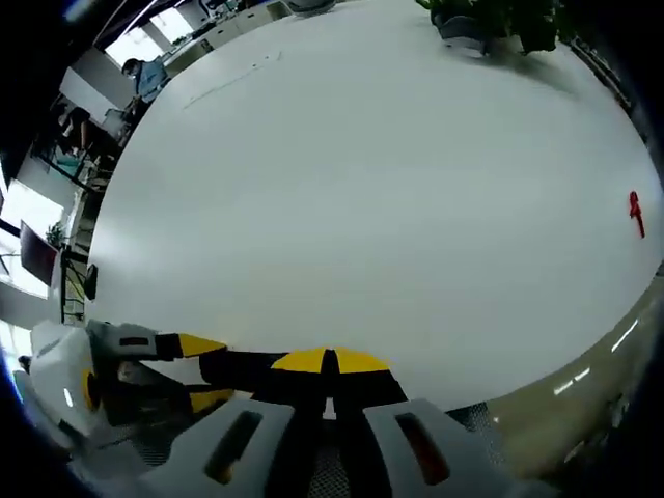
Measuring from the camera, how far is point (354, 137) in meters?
0.20

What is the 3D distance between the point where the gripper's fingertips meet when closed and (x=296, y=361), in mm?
52

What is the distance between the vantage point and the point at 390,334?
0.15 m

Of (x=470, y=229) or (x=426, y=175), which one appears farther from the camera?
(x=426, y=175)

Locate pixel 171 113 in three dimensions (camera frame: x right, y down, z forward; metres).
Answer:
(-0.438, -0.377, 0.395)

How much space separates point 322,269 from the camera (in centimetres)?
17.6

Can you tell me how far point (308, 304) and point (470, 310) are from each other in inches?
5.01

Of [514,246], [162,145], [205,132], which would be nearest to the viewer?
[514,246]

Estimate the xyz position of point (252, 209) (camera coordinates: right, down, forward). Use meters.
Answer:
(-0.079, -0.042, 0.211)

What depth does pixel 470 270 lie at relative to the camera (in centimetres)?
14.5

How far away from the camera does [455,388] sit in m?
0.12

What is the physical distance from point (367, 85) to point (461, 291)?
0.26m

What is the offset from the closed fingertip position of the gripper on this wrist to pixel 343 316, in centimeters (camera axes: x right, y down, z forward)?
(-0.2, -0.5, 3.3)

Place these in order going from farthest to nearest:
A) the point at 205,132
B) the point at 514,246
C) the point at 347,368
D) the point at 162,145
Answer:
the point at 162,145
the point at 205,132
the point at 514,246
the point at 347,368

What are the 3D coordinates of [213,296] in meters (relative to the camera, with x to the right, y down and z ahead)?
(-0.119, 0.047, 0.197)

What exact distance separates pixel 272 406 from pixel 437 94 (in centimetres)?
31.4

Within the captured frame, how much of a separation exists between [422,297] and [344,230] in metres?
0.08

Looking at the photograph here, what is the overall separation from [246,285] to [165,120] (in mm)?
579

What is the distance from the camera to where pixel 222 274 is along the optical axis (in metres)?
0.20

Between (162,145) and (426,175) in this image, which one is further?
(162,145)

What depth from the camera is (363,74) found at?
233 millimetres

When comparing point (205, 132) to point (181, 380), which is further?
point (205, 132)

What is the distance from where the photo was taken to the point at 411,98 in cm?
20.2

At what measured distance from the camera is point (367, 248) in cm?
17.1

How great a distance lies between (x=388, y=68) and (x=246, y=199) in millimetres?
268

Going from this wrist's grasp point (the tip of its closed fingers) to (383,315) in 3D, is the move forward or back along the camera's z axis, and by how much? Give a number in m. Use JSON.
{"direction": "forward", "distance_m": 0.026}

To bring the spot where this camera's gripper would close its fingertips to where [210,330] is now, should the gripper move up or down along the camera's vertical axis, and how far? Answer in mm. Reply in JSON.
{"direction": "down", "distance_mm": 26}
